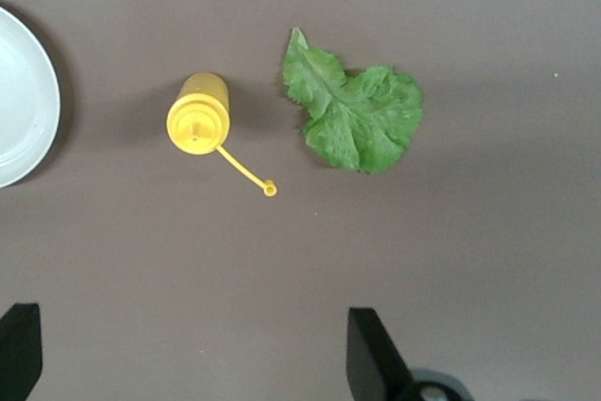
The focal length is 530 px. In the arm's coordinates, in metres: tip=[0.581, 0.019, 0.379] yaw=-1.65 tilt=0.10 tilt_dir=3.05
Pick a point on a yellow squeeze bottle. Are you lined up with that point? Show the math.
Yellow squeeze bottle: at (198, 118)
Going straight down, the gripper lands at: (215, 141)
Offset right in the image ≈ -0.012 m
Offset up in the image ≈ 0.017 m
Image right, in the arm's axes = (cos(yaw), sin(yaw)) = (cos(-1.65), sin(-1.65)) = (-0.079, -0.997)
Image up, in the arm's axes = (-sin(yaw), cos(yaw)) = (0.997, -0.079)
Move = offset right * image right + offset up * image up = -0.012 * (-0.079, -0.997) + 0.017 * (0.997, -0.079) = (0.018, 0.011) m
Target = tip + move = (0.581, 0.019) + (0.018, 0.011) = (0.599, 0.030) m
Length of the move = sqrt(0.018^2 + 0.011^2) = 0.021 m
Lined up (within 0.02 m)? 0.021 >= 0.02, so no
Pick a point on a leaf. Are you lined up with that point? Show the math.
Leaf: at (367, 115)
Going straight down, the gripper lands at: (215, 141)
Offset right in the image ≈ 0.149 m
Offset up in the image ≈ -0.009 m (as if seen from straight overhead; perspective puts the point's pixel above the landing spot)
Image right, in the arm's axes = (cos(yaw), sin(yaw)) = (cos(-1.65), sin(-1.65)) = (-0.079, -0.997)
Image up, in the arm's axes = (-sin(yaw), cos(yaw)) = (0.997, -0.079)
Move = offset right * image right + offset up * image up = 0.149 * (-0.079, -0.997) + (-0.009) * (0.997, -0.079) = (-0.021, -0.148) m
Target = tip + move = (0.581, 0.019) + (-0.021, -0.148) = (0.560, -0.129) m
Length of the move = sqrt((-0.021)^2 + (-0.148)^2) = 0.149 m
Lined up (within 0.02 m)? 0.149 >= 0.02, so no
